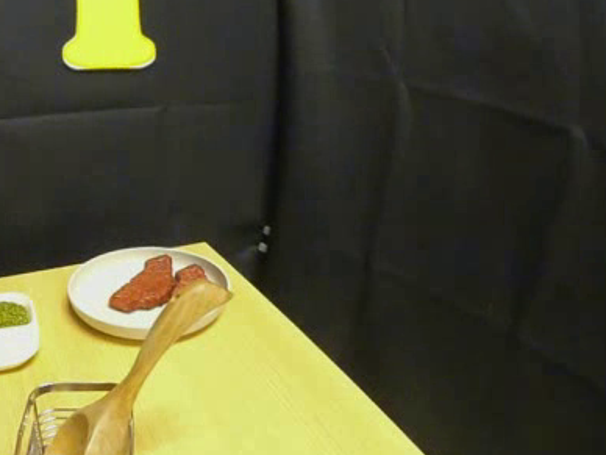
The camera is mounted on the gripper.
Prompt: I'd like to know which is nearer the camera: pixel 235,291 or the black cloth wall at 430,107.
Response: pixel 235,291

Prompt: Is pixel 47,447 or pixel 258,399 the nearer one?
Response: pixel 47,447

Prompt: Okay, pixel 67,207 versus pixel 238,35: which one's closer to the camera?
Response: pixel 67,207

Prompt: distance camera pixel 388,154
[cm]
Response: 91.2

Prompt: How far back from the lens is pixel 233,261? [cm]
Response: 104.6

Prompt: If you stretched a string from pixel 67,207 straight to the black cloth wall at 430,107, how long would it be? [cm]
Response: 66.0

